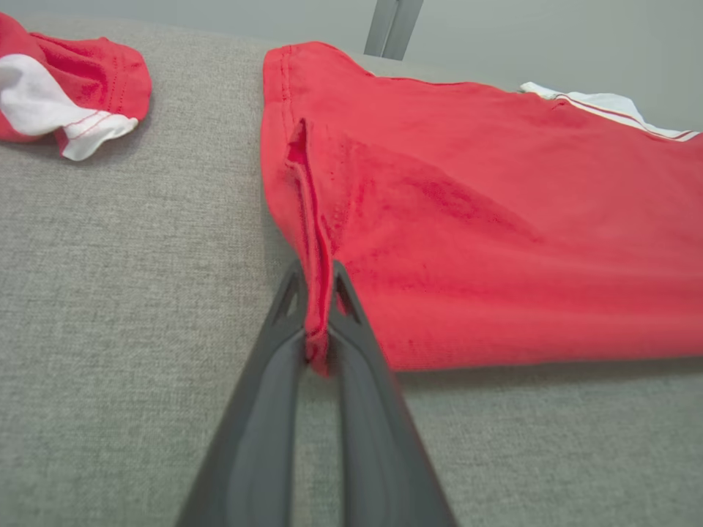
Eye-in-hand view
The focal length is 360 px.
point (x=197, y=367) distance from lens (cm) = 11.3
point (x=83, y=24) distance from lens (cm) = 25.2
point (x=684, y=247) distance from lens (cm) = 22.5
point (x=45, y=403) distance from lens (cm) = 9.5
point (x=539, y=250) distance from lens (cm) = 18.5
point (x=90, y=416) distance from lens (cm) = 9.7
